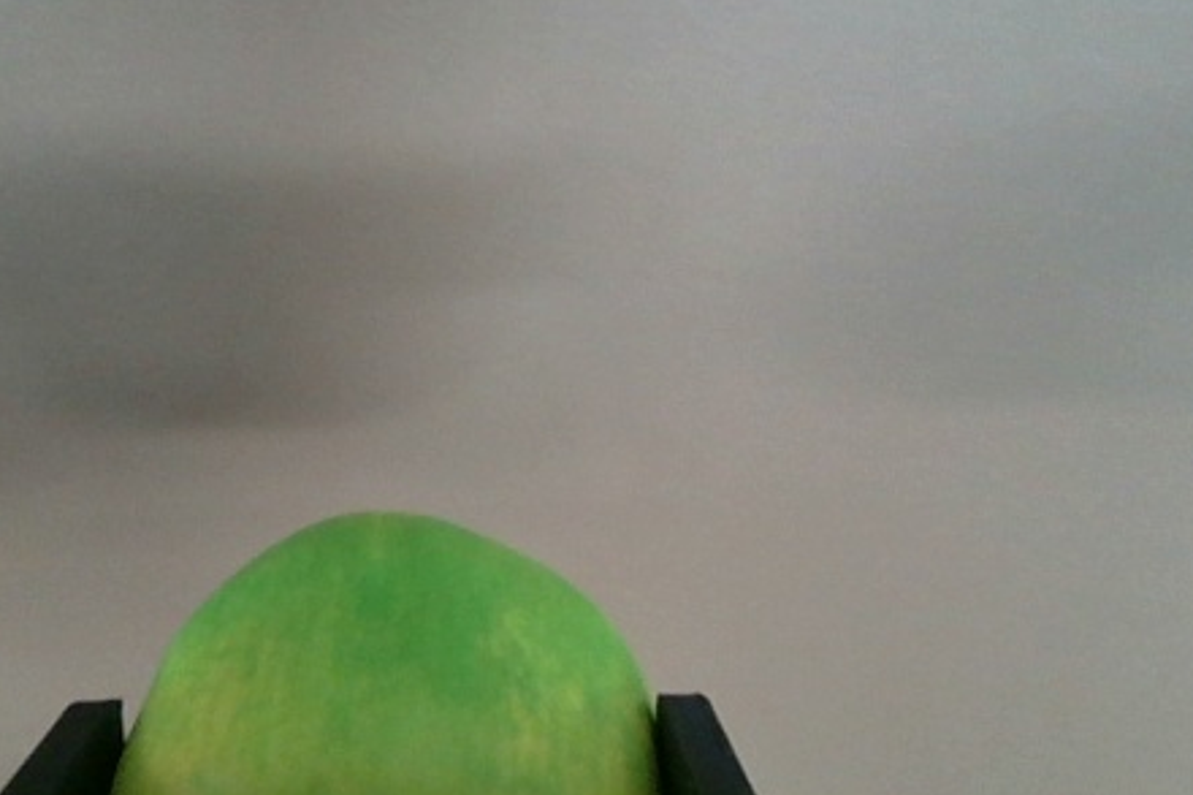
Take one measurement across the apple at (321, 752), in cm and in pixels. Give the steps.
Physical size ~ 6.9 cm
Edge pixels: (126, 752), (652, 752)
Apparent size = 652 - 126 = 526 px
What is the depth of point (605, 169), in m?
0.32
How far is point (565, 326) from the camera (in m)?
0.35
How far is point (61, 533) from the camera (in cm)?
40.6
